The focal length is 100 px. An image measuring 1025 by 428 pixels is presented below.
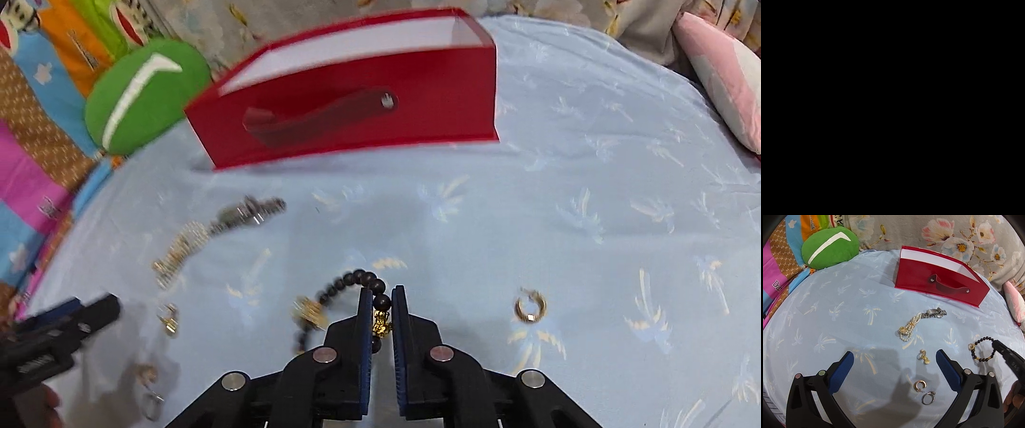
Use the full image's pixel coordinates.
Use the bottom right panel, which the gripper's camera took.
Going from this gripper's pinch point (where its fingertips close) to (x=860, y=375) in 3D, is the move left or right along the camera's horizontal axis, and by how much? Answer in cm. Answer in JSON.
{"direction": "left", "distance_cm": 5.1}

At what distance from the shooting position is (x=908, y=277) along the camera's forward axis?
25.4 cm

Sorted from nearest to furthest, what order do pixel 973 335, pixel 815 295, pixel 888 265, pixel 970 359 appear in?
1. pixel 970 359
2. pixel 973 335
3. pixel 815 295
4. pixel 888 265

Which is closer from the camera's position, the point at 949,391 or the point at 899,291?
the point at 949,391

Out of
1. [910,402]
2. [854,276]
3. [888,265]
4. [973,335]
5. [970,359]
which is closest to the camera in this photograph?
[910,402]

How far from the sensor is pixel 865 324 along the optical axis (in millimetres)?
193

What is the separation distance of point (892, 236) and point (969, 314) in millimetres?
559

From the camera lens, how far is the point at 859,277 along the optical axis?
0.31 m

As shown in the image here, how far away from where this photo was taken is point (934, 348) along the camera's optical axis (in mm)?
172

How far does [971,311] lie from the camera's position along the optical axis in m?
0.26

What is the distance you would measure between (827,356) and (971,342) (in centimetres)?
30.6

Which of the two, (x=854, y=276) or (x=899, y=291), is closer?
(x=899, y=291)

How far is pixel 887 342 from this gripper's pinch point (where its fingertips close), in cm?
4.4

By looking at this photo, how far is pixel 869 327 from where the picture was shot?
0.618 feet

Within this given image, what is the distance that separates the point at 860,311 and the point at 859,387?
151 mm

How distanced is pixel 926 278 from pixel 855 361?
0.26m

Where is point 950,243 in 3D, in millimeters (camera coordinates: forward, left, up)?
(386, -335, 459)

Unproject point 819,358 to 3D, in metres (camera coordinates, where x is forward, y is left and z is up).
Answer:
(0.136, 0.133, -0.066)

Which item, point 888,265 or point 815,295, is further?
point 888,265

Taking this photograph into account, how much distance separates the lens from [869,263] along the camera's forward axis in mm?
393

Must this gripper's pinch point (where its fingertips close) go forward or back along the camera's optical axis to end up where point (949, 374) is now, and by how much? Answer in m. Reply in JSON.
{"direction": "back", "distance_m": 0.056}

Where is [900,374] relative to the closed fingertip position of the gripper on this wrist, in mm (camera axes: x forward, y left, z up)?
(9, -10, -47)

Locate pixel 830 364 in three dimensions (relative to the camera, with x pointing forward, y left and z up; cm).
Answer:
(13.3, 10.8, -7.4)

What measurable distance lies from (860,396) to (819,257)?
591 millimetres

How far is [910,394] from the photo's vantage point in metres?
0.12

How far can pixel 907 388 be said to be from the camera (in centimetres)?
12.5

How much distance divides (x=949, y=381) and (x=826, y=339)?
0.670 ft
